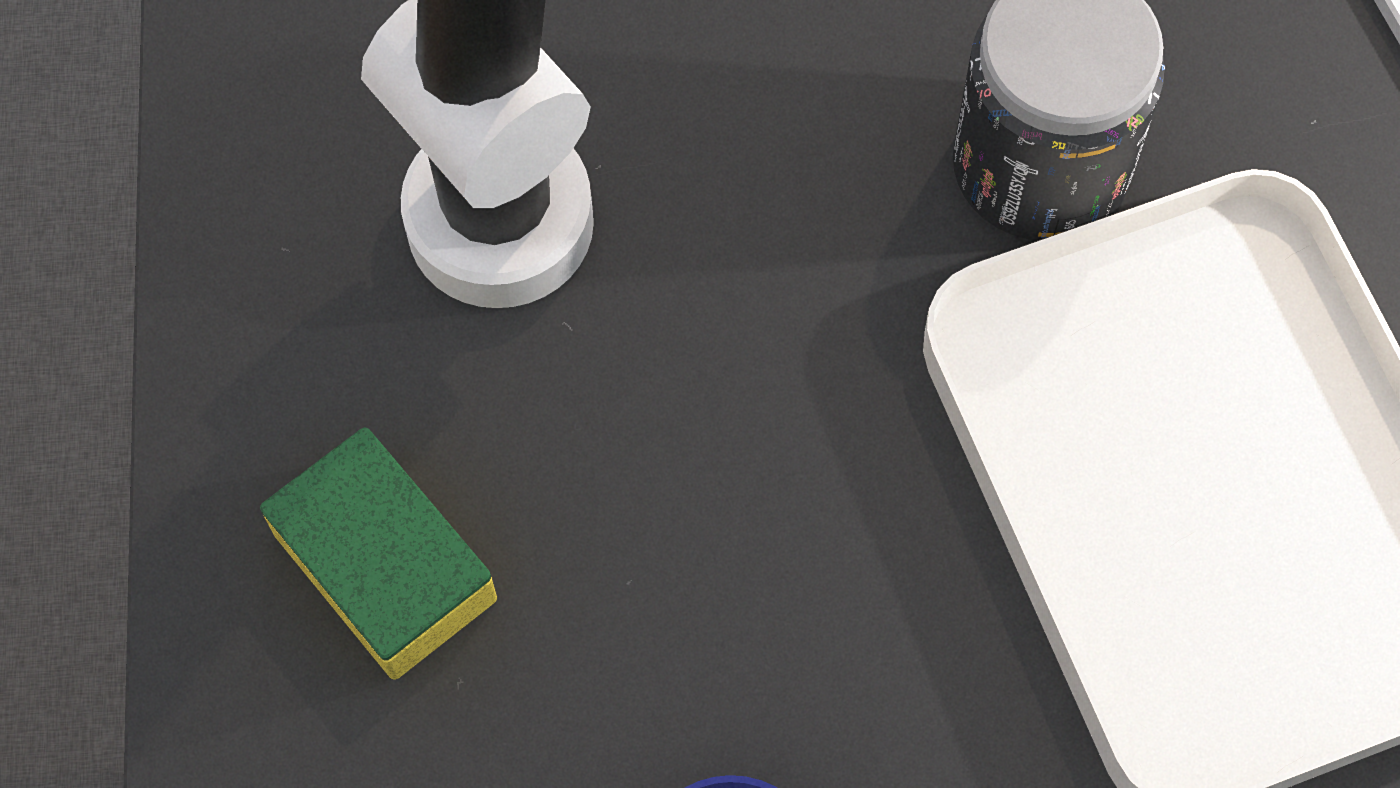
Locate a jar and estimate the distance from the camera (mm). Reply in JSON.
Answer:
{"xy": [1056, 111], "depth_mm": 1095}

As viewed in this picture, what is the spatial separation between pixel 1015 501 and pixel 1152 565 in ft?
0.228

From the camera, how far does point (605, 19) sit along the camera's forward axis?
1255 millimetres

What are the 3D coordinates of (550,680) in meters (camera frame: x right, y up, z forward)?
(-0.068, -0.131, 1.124)

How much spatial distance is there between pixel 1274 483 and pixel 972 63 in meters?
0.244

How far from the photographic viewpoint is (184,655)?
3.707 feet

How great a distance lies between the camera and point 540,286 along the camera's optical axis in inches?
46.45

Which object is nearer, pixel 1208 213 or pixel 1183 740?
pixel 1183 740

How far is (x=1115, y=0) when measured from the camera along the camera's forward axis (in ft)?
3.663

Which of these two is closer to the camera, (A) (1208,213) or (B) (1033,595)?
(B) (1033,595)

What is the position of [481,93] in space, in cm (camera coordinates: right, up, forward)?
(-9.3, 12.8, 104.1)

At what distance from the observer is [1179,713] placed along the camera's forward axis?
1.112m

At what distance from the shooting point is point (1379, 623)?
1127mm

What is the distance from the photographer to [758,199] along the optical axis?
3.987ft

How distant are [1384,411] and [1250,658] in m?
0.142

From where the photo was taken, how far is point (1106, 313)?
118.7 cm

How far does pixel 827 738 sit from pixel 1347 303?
333mm
